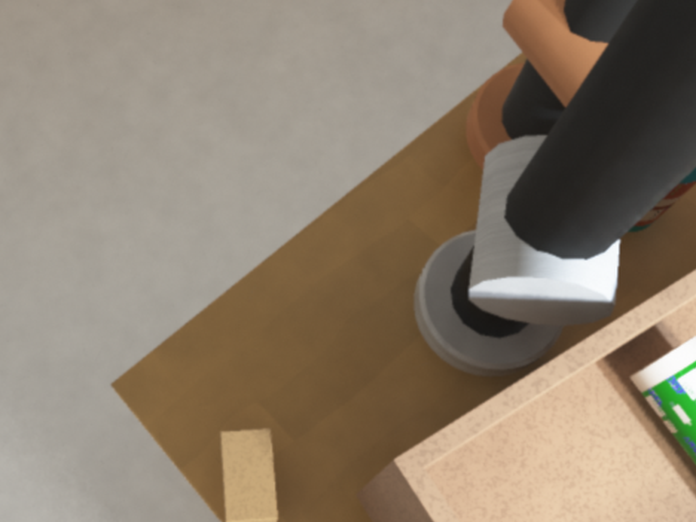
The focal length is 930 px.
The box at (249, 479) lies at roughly 0.69 m from the camera.
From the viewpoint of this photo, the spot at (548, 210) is 0.58 m away.
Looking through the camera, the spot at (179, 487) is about 1.69 m away.
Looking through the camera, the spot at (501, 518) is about 0.79 m away.
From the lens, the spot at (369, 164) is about 1.94 m away.
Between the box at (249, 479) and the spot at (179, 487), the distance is 1.06 m.
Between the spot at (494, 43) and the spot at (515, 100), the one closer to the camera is the spot at (515, 100).
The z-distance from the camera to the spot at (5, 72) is 1.93 m.
